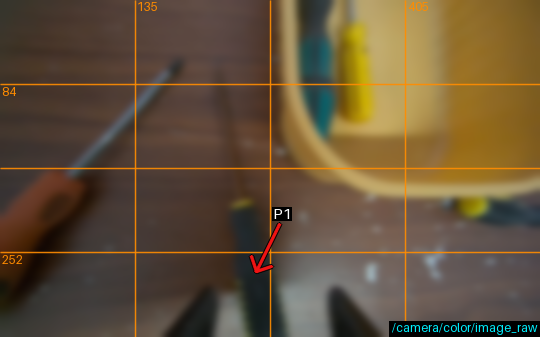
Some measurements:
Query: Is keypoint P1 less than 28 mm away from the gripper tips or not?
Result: Yep
